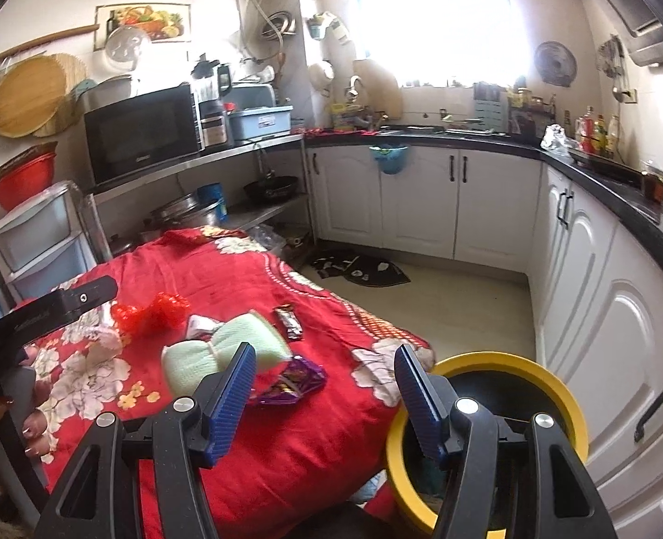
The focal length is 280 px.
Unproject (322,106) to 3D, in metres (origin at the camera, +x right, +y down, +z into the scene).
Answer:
(-0.057, -1.137, 1.734)

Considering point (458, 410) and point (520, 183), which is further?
point (520, 183)

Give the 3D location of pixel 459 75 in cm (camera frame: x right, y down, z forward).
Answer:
(83.2, -126.4, 137.4)

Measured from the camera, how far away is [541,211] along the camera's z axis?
99.5 cm

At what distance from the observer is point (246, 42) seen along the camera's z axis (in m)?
1.314

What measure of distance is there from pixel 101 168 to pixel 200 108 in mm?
520

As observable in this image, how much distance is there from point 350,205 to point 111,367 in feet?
4.705

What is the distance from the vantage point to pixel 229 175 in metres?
1.537

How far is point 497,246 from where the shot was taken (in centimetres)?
125.6

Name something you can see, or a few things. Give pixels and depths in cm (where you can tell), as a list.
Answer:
- dark snack packet (291, 323): 37.1 cm
- dark mat (359, 269): 157.3 cm
- yellow-rimmed black bin (502, 368): 33.4 cm
- purple wrapper (291, 382): 26.3 cm
- microwave (143, 133): 68.9 cm
- red net (150, 313)

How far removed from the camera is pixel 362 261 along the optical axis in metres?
1.633

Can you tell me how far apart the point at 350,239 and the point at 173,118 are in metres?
1.194

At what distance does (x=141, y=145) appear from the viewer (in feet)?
2.294

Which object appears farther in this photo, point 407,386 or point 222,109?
point 222,109

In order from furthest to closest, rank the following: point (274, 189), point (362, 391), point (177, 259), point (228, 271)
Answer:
point (274, 189) → point (177, 259) → point (228, 271) → point (362, 391)

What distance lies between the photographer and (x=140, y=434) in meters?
0.059

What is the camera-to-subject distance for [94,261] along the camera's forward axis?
729mm

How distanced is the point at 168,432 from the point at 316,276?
1530 millimetres
